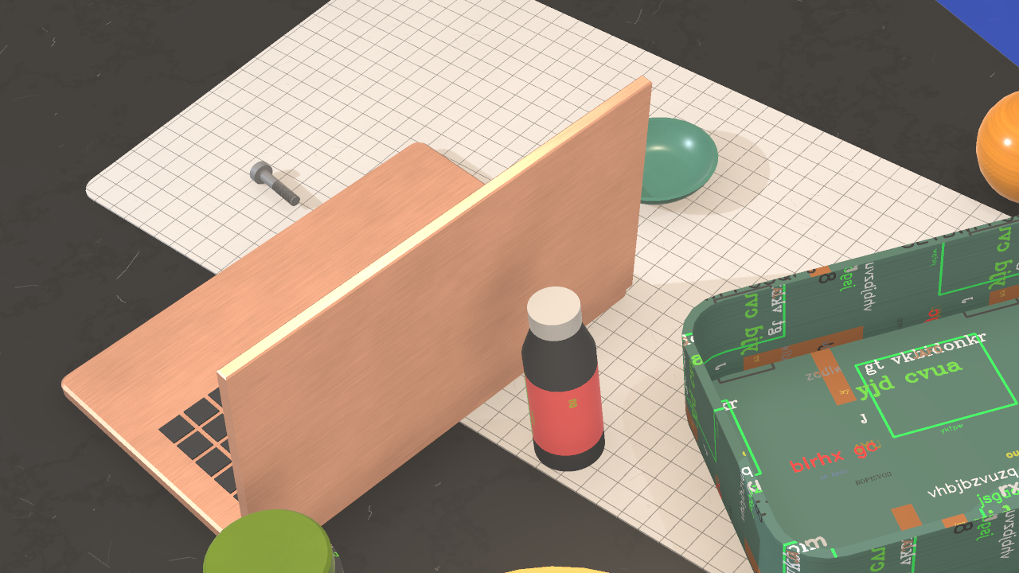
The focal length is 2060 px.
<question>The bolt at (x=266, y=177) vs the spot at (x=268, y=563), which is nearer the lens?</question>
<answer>The spot at (x=268, y=563)</answer>
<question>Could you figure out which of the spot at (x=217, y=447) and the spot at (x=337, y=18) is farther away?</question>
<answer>The spot at (x=337, y=18)</answer>
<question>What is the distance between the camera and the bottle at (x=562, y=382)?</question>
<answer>1.164 m</answer>
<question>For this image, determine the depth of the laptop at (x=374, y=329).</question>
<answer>1.109 m</answer>
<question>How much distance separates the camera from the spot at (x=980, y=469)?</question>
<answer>1.189 m</answer>
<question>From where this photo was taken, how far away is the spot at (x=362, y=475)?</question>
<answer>1.205 m</answer>
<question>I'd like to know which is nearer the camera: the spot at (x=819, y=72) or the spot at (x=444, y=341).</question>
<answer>The spot at (x=444, y=341)</answer>
